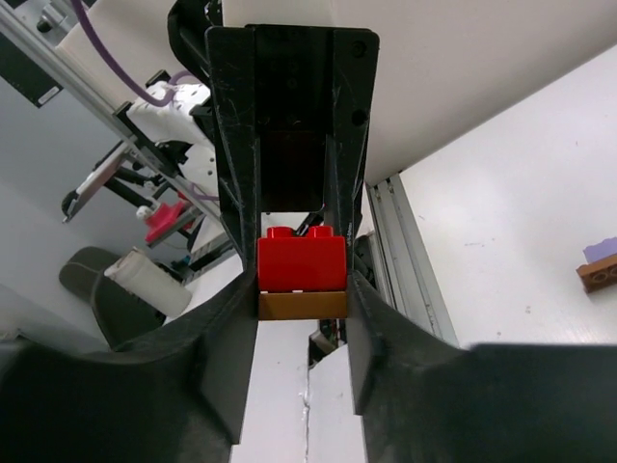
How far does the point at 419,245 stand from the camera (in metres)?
0.583

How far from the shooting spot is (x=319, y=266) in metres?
0.138

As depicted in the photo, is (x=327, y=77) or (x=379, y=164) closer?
(x=327, y=77)

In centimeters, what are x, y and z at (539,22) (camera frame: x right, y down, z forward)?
(38.5, -35.7, 64.8)

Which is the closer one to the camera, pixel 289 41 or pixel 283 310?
pixel 283 310

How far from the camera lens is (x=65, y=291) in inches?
84.71

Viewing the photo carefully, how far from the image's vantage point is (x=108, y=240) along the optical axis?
7.529 feet

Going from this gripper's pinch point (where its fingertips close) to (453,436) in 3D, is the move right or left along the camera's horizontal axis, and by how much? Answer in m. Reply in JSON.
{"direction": "right", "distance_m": 0.020}

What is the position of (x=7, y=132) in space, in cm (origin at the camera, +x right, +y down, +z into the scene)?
(-158.6, -49.2, 191.6)

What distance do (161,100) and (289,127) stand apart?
0.287m

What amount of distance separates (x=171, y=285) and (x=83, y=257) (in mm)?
1607

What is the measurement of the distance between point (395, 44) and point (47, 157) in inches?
81.43

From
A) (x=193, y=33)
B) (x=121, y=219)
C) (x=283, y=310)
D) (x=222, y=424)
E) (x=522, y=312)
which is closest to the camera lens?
(x=222, y=424)

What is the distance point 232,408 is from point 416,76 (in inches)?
28.44

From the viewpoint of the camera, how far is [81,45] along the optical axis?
0.686m

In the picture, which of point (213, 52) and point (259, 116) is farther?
point (259, 116)

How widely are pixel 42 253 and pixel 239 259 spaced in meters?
1.789

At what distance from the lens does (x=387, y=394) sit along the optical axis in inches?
2.25

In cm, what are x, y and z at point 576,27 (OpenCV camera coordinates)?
(45.0, -35.0, 65.0)

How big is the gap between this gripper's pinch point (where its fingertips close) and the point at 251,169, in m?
0.056

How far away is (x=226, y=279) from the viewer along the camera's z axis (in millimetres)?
910

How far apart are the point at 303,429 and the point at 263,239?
0.431 meters

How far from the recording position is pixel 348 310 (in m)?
0.130

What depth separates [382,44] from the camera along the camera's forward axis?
0.677m

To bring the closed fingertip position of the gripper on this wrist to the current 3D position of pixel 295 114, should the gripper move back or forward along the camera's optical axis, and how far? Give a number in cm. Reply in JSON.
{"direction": "forward", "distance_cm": 4.8}

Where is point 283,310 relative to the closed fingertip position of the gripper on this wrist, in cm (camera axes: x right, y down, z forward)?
(-0.6, 1.0, -1.5)

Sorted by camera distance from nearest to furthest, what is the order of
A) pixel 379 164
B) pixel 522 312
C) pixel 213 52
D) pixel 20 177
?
pixel 213 52 → pixel 522 312 → pixel 379 164 → pixel 20 177
